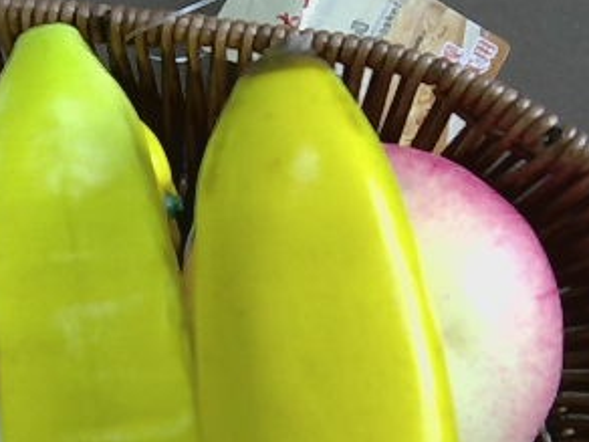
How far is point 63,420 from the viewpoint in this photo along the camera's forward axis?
5.88 inches

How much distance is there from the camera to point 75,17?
21.7 cm

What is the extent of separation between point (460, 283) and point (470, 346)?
11 mm

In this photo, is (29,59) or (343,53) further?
(343,53)

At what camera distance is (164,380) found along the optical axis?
0.150m

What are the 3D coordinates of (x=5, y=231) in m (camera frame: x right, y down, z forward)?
(-0.049, 0.002, 0.157)

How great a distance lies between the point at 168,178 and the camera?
215 millimetres

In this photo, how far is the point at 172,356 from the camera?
15.1 cm

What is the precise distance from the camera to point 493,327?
17.2cm

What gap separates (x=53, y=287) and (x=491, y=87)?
107 mm

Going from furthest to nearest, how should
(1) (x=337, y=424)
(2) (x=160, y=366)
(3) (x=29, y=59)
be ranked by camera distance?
(3) (x=29, y=59) → (2) (x=160, y=366) → (1) (x=337, y=424)

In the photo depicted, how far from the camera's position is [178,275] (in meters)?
0.160

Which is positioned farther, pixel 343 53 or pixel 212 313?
pixel 343 53

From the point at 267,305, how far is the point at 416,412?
25mm

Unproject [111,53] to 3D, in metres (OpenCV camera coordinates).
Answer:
(-0.043, -0.040, 0.219)

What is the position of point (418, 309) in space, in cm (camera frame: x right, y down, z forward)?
(1.8, 1.3, 13.3)

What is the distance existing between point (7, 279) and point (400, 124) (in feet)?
0.340

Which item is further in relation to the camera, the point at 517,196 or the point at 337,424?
the point at 517,196

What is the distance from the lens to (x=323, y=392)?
5.06 inches

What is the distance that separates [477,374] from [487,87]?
6.8cm

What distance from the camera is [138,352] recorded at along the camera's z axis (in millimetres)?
151

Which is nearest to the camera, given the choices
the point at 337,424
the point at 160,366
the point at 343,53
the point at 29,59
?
the point at 337,424

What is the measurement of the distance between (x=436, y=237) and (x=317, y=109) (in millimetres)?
41
